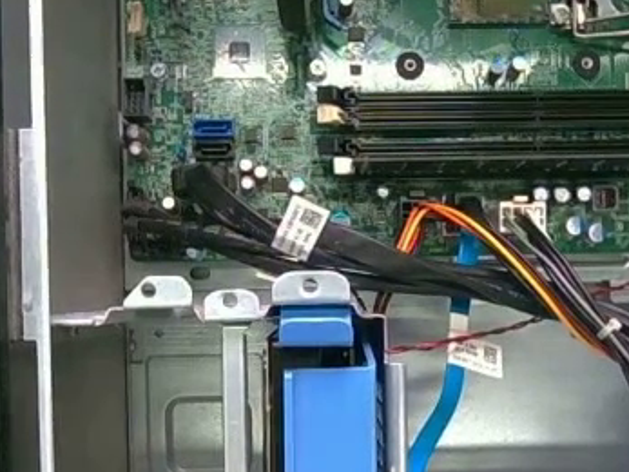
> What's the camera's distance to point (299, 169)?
31 centimetres
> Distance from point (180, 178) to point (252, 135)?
5 centimetres
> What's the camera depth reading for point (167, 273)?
31 centimetres
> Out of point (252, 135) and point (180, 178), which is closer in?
point (180, 178)
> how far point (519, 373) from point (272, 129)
15 centimetres
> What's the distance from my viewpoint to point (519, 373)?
32 centimetres
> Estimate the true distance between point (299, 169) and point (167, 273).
7 centimetres
